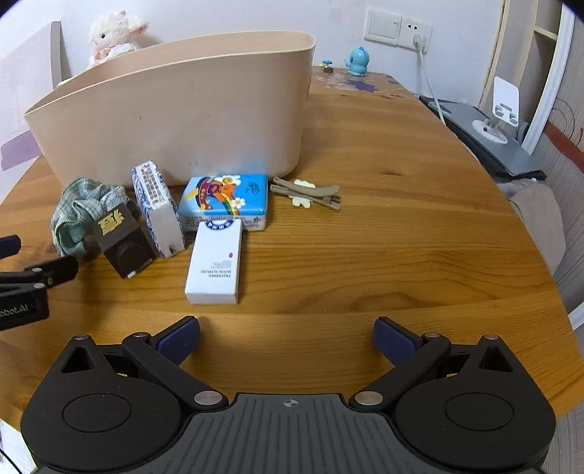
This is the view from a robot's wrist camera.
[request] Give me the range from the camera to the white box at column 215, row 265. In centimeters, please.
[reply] 16.5 centimeters
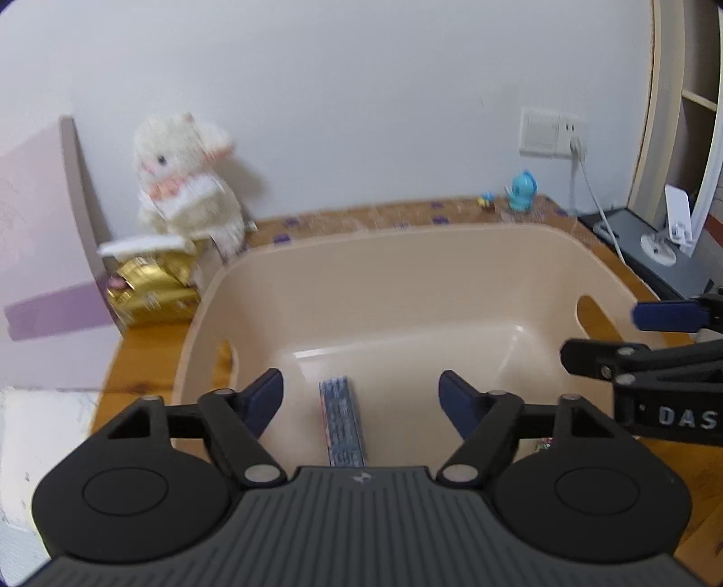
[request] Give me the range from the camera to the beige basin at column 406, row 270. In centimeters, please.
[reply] 28.9 centimeters
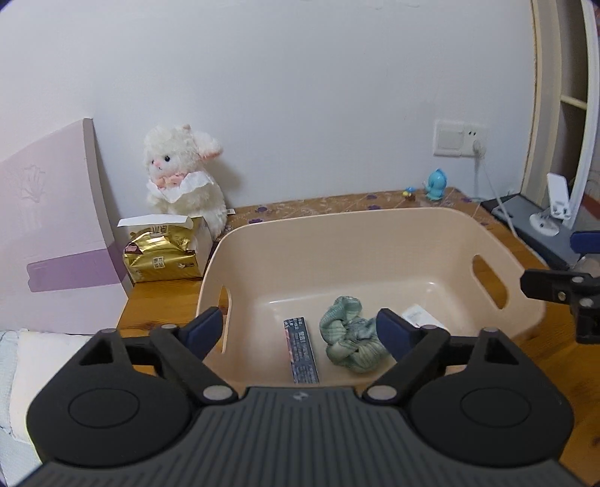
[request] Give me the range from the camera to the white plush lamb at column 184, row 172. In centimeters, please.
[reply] 46.5 centimeters
